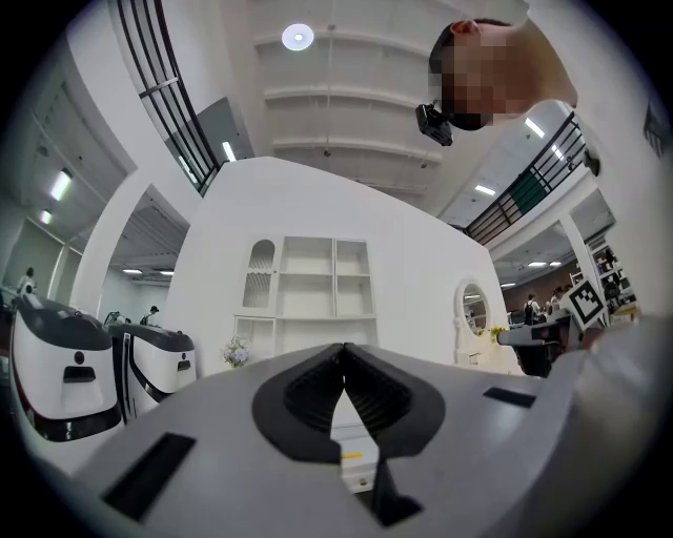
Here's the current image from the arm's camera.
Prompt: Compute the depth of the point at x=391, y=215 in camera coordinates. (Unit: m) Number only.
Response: 1.78

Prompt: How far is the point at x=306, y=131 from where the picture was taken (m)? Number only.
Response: 3.74

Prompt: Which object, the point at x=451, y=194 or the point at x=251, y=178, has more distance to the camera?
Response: point at x=451, y=194

